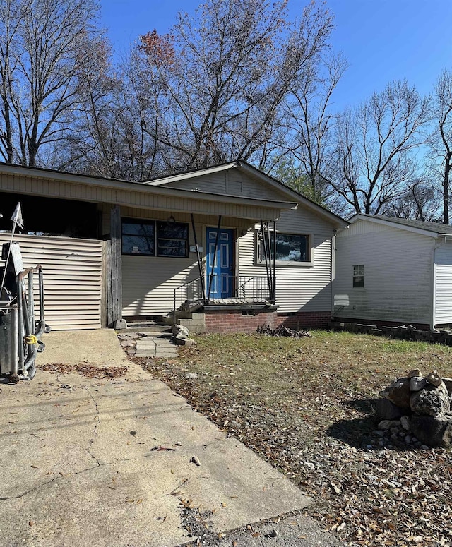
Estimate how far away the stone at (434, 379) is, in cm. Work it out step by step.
Opposite edges: (429, 372), (438, 386)
Actual size ≈ 17.4 cm
Size in pixels = √((438 - 429)² + (386 - 372)²) = 17 px
Focal length ≈ 410 px
Depth = focal length · actual size / size in pixels = 410 · 17.4 / 17 = 419.6 cm
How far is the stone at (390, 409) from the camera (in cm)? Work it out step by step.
Opposite edges: (374, 409), (402, 409)
Actual size ≈ 31.6 cm
Size in pixels = 402 - 374 = 28 px
Depth = focal length · actual size / size in pixels = 410 · 31.6 / 28 = 462.7 cm
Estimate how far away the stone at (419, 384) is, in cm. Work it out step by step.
Opposite edges: (409, 383), (426, 383)
Actual size ≈ 17.6 cm
Size in pixels = 426 - 409 = 17 px
Depth = focal length · actual size / size in pixels = 410 · 17.6 / 17 = 424.5 cm
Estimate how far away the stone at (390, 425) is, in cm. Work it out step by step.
Opposite edges: (377, 425), (400, 425)
Actual size ≈ 24.8 cm
Size in pixels = 400 - 377 = 23 px
Depth = focal length · actual size / size in pixels = 410 · 24.8 / 23 = 442.1 cm
